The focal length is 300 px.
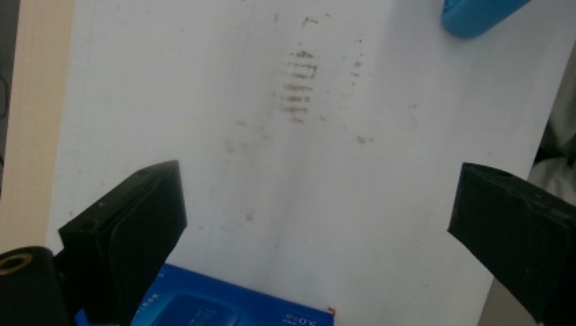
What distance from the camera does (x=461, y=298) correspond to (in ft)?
0.979

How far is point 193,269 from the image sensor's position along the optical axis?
335 mm

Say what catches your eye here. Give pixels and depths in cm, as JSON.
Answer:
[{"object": "box", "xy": [232, 307], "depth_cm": 29.2}]

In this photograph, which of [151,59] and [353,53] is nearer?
[353,53]

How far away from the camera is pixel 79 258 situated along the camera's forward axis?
0.193 feet

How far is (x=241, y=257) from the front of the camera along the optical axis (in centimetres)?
32.6

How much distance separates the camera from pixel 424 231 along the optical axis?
0.297m

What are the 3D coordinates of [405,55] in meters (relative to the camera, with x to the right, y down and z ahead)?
(0.115, -0.104, 0.283)

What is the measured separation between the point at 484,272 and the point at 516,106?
0.166 meters

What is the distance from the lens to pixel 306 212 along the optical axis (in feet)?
1.021

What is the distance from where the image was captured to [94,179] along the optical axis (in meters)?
0.342

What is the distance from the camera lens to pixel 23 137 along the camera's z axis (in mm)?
374

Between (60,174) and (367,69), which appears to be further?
(60,174)

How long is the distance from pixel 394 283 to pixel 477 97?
20.3cm

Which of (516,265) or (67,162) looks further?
(67,162)

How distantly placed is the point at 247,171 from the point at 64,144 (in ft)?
0.736

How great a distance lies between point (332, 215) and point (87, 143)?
291 mm

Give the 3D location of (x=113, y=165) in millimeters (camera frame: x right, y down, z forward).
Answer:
(-200, 3, 337)
